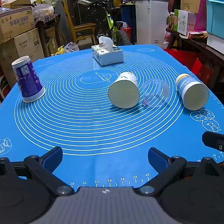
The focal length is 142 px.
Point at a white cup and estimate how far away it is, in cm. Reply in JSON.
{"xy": [124, 90], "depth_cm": 28.9}
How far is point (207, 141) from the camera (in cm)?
13.9
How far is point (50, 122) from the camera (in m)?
0.306
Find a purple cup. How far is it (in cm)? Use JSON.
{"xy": [28, 80], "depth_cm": 34.1}
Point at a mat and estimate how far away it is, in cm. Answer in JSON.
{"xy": [87, 123], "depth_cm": 29.3}
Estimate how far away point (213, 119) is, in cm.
26.0
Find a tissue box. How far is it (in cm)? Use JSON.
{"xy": [108, 54], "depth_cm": 47.7}
